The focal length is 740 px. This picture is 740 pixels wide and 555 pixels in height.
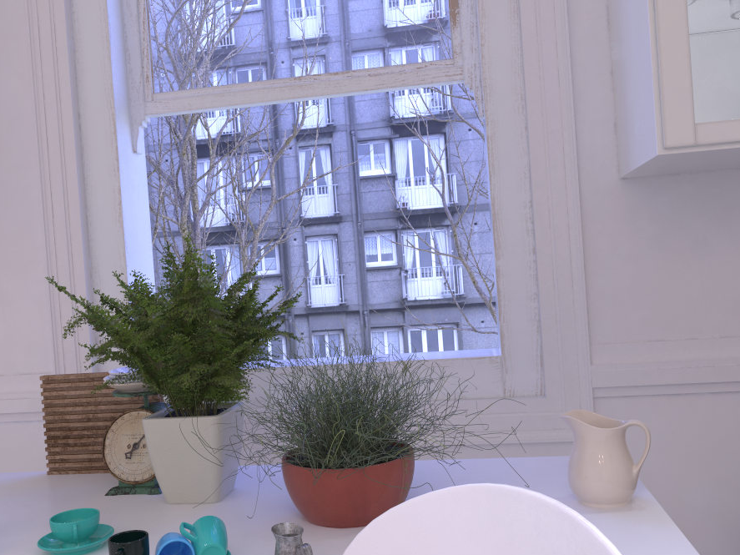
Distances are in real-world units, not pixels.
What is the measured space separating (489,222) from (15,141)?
11.9 feet

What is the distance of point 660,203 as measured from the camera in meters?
1.84

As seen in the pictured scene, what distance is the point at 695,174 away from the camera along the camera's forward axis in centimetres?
183

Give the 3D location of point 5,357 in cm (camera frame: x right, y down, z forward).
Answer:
(-104, 23, 209)

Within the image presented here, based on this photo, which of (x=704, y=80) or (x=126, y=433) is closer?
(x=704, y=80)

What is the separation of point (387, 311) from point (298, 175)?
3.88 ft

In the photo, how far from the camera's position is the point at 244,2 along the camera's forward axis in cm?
213

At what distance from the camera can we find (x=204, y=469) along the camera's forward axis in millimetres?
1405

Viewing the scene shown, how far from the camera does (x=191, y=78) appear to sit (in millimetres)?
2158

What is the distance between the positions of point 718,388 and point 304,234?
384 cm

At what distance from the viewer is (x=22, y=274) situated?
2.08 m

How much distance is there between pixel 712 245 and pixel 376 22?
1067 millimetres

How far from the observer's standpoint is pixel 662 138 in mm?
1471

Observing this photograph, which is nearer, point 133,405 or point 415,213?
point 133,405

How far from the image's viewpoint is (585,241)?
187cm

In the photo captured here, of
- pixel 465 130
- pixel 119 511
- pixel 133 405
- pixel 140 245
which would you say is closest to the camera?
pixel 119 511

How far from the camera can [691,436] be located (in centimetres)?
184

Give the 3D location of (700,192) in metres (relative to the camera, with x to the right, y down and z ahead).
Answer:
(0.81, -0.21, 1.83)

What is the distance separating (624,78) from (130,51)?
1377mm

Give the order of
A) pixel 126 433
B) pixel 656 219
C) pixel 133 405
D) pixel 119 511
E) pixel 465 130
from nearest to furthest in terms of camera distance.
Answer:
pixel 119 511, pixel 126 433, pixel 133 405, pixel 656 219, pixel 465 130

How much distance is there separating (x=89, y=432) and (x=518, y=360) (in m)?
1.08

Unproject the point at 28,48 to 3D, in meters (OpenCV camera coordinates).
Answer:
(-0.95, -0.64, 2.05)
